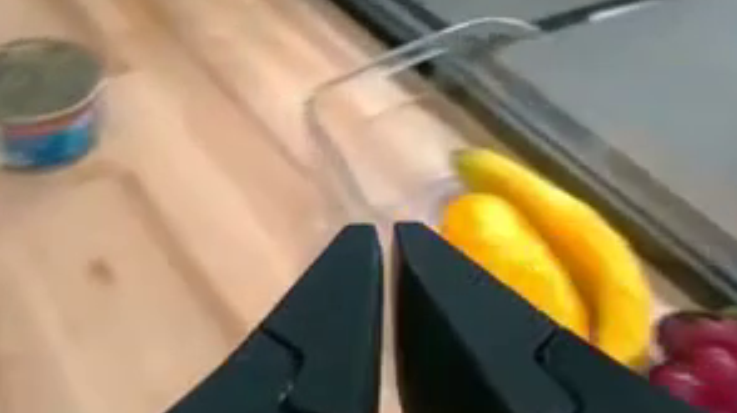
How far away does point column 106, row 181 sit from the point where this was shot? Round it.
=> 48 cm
Can you tell how far point column 121, row 239 is from the camera? Round it.
=> 45 cm
From the camera, how far is point column 332, row 274? Round it.
=> 9 cm
How far is it from point column 106, row 181 over to point column 332, row 274? Round it.
=> 42 cm
What is the depth separation between point column 171, row 198 and point column 675, row 8, the farther of the two? Round it.
=> 210 cm
